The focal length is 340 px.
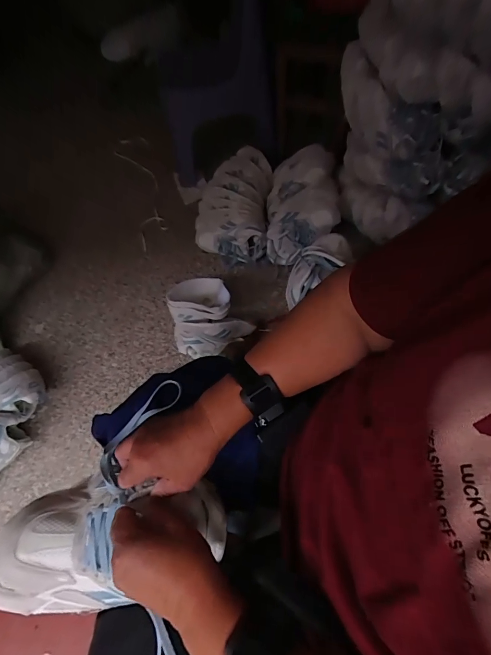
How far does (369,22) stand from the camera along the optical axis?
2.152ft

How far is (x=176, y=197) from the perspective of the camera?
125.9cm

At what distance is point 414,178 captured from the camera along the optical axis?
0.82 m

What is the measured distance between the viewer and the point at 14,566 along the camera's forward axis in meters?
0.33

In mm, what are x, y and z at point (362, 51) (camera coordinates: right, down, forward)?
(246, -584, 711)

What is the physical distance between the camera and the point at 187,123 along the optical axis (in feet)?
3.97

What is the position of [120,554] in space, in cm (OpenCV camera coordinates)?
(-10.4, 18.8, 27.8)

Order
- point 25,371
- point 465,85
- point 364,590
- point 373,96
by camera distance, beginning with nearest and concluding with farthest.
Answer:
point 364,590, point 465,85, point 373,96, point 25,371

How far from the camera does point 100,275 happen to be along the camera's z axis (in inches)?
45.33

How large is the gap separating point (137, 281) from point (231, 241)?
355 millimetres

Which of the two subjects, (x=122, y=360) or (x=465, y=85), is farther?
(x=122, y=360)

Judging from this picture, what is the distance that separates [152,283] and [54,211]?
68.3 centimetres

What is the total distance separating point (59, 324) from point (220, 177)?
0.70 m

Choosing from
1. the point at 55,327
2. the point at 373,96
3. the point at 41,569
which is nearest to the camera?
the point at 41,569

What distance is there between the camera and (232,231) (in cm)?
99.8

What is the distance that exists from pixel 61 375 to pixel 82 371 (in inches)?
2.57

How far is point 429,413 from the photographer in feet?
0.69

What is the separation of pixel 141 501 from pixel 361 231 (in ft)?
2.87

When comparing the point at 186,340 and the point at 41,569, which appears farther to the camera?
the point at 186,340

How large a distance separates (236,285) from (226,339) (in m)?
0.26

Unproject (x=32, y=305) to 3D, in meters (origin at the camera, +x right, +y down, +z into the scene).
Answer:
(-0.720, -0.076, 1.117)

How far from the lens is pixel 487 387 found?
0.590 feet

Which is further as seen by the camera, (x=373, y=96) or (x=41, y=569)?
(x=373, y=96)
